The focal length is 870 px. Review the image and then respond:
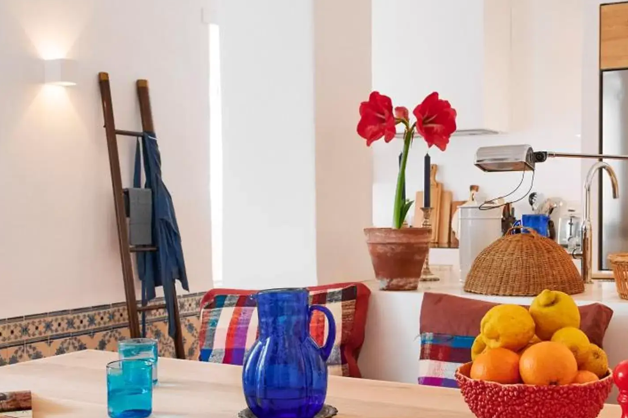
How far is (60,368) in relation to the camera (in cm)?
213

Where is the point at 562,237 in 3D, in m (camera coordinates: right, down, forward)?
(0.97, 0.11, 3.31)

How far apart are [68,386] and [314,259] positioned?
1022 mm

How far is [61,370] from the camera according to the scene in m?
2.10

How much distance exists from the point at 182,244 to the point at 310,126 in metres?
2.67

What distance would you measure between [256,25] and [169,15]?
250 centimetres

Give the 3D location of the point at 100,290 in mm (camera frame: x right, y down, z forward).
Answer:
(-1152, 445, 4822)

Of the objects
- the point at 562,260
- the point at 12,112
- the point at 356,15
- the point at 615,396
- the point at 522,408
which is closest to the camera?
the point at 522,408

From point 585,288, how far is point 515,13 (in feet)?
11.7

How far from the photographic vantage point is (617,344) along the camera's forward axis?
7.14ft

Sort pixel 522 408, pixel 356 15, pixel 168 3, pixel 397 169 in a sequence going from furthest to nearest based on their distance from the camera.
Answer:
pixel 397 169 > pixel 168 3 > pixel 356 15 > pixel 522 408

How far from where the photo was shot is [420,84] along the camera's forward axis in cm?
560

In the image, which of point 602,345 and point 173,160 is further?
point 173,160

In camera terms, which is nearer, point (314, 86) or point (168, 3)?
point (314, 86)

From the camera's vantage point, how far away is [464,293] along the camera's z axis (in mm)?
2480

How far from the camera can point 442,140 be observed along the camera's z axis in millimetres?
2614

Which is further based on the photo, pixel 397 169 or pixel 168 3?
pixel 397 169

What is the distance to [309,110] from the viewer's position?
2.76m

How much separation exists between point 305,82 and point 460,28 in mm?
2922

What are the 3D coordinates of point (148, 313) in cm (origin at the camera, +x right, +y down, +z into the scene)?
(-95, 61, 509)

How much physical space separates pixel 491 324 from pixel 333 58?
66.0 inches

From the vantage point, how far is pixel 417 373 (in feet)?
8.19

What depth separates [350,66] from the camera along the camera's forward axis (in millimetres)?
2941
